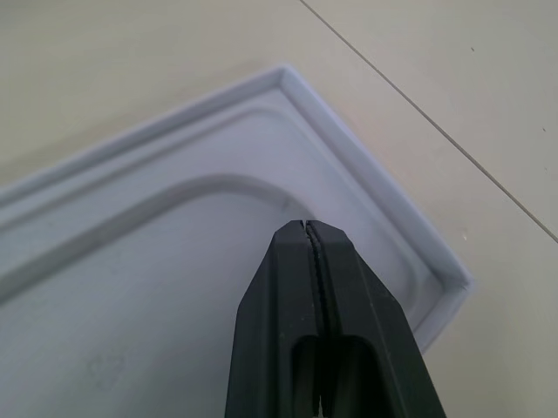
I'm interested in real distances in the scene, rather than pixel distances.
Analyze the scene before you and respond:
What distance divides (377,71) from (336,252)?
0.12 meters

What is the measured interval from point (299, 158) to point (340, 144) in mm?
16

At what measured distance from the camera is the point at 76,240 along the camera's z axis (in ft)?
0.31

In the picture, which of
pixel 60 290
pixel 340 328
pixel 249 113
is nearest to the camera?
pixel 340 328

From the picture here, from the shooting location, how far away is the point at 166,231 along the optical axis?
0.10m

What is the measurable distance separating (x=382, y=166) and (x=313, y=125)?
29mm

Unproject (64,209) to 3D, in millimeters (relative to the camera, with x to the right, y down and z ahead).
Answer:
(-59, 0, 96)

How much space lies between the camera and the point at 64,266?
0.300 feet

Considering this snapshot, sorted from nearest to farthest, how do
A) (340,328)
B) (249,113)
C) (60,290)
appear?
1. (340,328)
2. (60,290)
3. (249,113)

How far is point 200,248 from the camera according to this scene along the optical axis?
10.2 centimetres

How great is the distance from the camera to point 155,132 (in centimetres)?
11.0

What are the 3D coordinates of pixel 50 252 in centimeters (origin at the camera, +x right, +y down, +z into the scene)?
(-6.0, 1.2, 9.1)

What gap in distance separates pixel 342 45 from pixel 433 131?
0.06m

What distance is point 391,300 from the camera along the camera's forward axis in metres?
0.07

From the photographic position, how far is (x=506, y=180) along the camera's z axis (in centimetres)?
14.8

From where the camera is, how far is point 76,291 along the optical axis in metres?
0.09

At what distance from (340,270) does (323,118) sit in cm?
7.2

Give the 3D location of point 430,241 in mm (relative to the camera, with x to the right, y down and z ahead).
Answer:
(49, 10, 109)

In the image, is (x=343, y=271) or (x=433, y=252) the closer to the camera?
(x=343, y=271)

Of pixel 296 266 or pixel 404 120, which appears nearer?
pixel 296 266

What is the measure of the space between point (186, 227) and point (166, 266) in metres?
0.01

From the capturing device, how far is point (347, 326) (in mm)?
58
